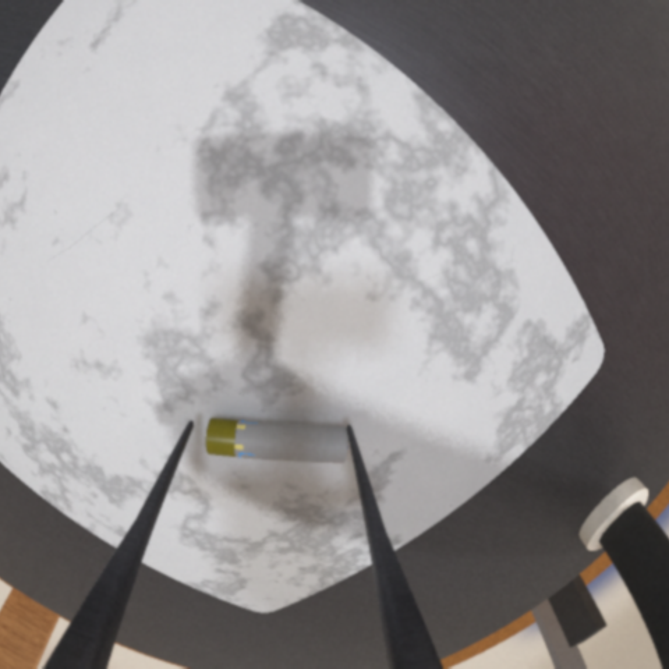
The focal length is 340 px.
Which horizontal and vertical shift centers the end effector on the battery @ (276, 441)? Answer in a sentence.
Centering the claw on the battery @ (276, 441) means moving it 0.003 meters to the right and 0.006 meters down.

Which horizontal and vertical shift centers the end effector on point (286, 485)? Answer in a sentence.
Centering the claw on point (286, 485) means moving it 0.007 meters to the right and 0.052 meters down.

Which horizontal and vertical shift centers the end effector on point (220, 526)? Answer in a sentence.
Centering the claw on point (220, 526) means moving it 0.036 meters to the left and 0.095 meters down.

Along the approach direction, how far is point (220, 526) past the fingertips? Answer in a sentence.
The along-axis distance from the fingertips to point (220, 526) works out to 0.013 meters.

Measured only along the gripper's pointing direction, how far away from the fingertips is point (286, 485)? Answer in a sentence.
The approach-axis offset between the TCP and point (286, 485) is 0.013 meters.

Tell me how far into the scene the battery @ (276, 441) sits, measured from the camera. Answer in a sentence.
The camera's distance to the battery @ (276, 441) comes out to 0.146 meters.

